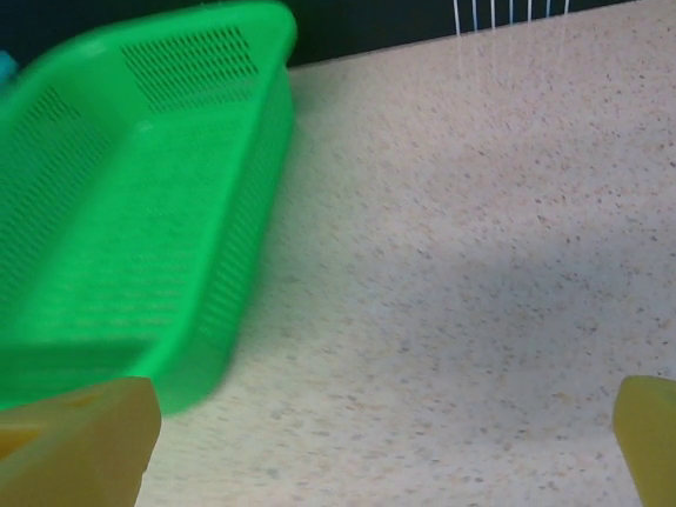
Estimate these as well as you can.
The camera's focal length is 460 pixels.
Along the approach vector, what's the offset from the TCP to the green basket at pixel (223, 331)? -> 16.1 cm.
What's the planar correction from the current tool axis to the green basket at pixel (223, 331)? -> Left: 9.8 cm; down: 11.2 cm.
